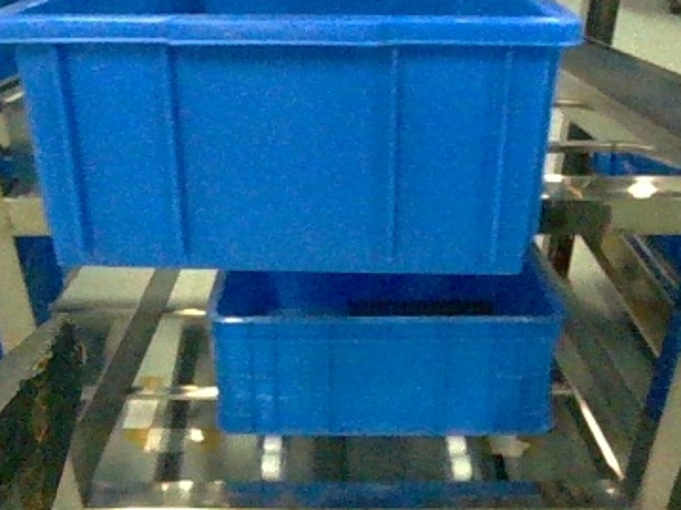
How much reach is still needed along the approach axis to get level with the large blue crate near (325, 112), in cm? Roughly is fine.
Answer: 33 centimetres
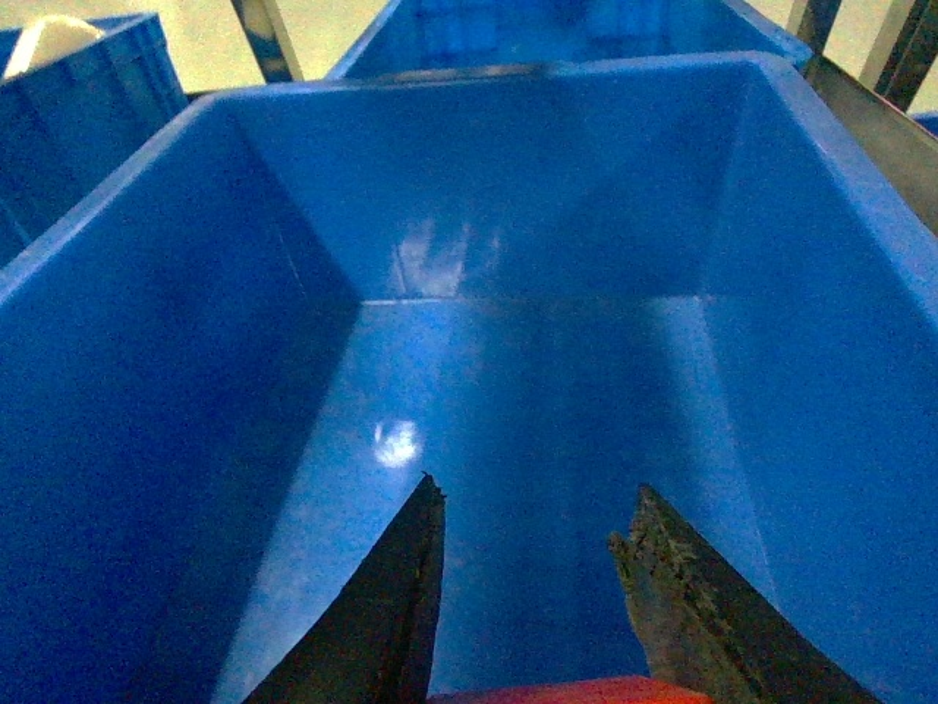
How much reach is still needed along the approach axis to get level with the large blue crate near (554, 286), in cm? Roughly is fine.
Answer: 35 centimetres
